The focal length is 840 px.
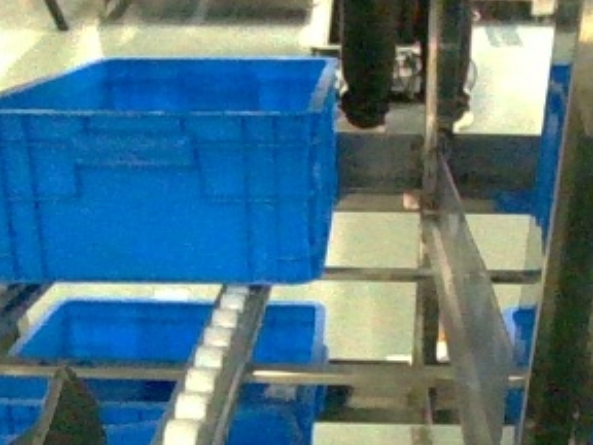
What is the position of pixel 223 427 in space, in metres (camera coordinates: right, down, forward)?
(-0.052, 0.149, 0.610)

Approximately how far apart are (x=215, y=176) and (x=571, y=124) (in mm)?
456

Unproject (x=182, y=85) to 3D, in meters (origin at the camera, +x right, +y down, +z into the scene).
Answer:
(-0.148, -0.180, 1.118)

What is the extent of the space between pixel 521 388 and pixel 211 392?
0.928 ft

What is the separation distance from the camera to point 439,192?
102.4 centimetres

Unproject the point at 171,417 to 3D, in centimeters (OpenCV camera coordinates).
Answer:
(-8.6, 13.7, 59.5)

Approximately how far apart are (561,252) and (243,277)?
1.508 ft

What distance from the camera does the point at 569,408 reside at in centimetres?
38.6

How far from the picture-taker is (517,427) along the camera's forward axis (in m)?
0.41

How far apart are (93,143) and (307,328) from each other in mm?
557

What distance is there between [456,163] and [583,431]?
2.531ft

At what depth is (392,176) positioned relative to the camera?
1144 millimetres

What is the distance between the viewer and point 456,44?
1.03m

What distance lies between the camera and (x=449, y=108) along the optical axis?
1.08 meters

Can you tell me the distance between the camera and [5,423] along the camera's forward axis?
1042mm

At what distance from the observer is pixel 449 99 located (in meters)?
1.07

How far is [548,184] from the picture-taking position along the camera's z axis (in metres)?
0.36
